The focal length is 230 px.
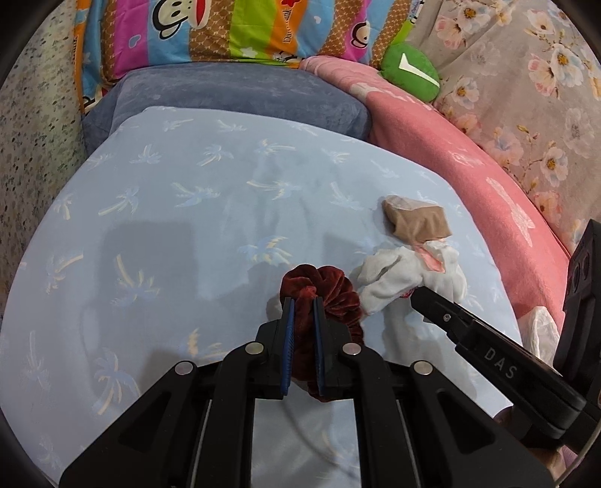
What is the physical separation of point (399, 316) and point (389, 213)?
0.125 meters

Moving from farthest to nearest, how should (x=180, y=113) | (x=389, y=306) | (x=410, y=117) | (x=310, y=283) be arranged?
(x=410, y=117), (x=180, y=113), (x=389, y=306), (x=310, y=283)

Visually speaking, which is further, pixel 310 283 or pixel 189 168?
pixel 189 168

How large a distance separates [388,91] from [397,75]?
36.4cm

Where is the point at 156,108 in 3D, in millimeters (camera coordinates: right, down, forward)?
(-272, -249, 299)

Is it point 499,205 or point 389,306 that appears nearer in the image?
point 389,306

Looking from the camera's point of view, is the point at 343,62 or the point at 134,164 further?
the point at 343,62

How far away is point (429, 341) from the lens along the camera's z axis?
18.5 cm

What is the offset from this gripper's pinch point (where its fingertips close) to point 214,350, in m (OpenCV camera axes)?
(-0.061, 0.035, 0.004)

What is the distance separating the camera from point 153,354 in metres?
0.118

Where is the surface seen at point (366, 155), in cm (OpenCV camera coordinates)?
(10.1, -15.2, 35.9)

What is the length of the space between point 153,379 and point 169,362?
0.018 meters

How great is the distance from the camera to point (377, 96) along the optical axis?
1.946 feet

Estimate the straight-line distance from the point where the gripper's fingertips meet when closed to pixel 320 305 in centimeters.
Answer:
2.8

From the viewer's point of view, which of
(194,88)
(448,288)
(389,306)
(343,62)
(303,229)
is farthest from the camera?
(343,62)

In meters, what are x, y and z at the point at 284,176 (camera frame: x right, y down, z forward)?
(-0.025, -0.080, 0.259)

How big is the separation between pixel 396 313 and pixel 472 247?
235 mm

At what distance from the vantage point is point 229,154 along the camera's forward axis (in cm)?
26.0

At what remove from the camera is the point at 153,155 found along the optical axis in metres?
0.225

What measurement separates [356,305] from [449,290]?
0.088 m

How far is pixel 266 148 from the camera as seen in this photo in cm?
28.7

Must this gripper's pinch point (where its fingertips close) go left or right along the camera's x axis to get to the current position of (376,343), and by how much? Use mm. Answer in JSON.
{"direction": "right", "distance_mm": 58}

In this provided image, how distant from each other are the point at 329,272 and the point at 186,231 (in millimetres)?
128

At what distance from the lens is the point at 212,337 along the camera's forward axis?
139 millimetres

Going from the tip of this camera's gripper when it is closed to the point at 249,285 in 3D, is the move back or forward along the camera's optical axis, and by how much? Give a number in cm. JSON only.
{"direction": "forward", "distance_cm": 4.0}

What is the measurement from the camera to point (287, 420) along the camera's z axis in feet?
0.390

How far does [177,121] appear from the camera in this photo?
0.924 ft
